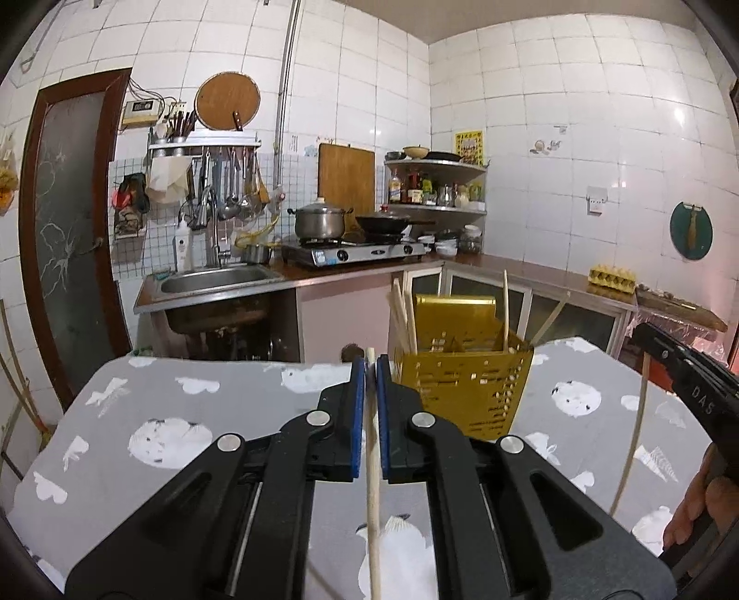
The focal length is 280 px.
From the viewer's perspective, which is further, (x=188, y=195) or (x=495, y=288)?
(x=495, y=288)

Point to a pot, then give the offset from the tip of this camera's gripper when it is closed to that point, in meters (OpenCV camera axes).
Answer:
[320, 220], offset (-0.226, -0.374, 1.146)

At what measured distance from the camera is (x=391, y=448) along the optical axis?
0.065 meters

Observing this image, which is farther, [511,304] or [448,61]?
[448,61]

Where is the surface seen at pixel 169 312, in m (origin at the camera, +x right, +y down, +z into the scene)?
(-0.746, 0.067, 0.878)

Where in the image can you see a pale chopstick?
[372, 485]

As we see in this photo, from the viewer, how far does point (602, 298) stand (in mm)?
938

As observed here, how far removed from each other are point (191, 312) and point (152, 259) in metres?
0.550

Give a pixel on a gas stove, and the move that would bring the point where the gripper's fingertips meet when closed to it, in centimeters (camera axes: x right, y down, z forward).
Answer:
(356,252), offset (-5.9, -22.7, 116.5)

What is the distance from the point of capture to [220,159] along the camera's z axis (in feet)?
3.872

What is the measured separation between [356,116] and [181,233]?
1.336 metres

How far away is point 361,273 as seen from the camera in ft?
4.044

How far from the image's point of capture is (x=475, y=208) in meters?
1.868

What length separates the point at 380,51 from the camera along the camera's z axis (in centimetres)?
161.2

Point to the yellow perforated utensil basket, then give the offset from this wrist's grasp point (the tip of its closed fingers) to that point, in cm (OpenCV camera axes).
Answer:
(467, 393), offset (10.6, 7.2, 15.4)

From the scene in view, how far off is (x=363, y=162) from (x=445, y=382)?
1.779 meters

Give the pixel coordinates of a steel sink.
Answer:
[217,282]

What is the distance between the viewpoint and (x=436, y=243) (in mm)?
2052

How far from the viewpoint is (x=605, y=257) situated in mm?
1297

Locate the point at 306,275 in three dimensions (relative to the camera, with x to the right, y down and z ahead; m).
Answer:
(-0.250, -0.074, 1.125)

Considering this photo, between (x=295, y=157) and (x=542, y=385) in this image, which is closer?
(x=542, y=385)

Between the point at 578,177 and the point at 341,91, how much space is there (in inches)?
64.37
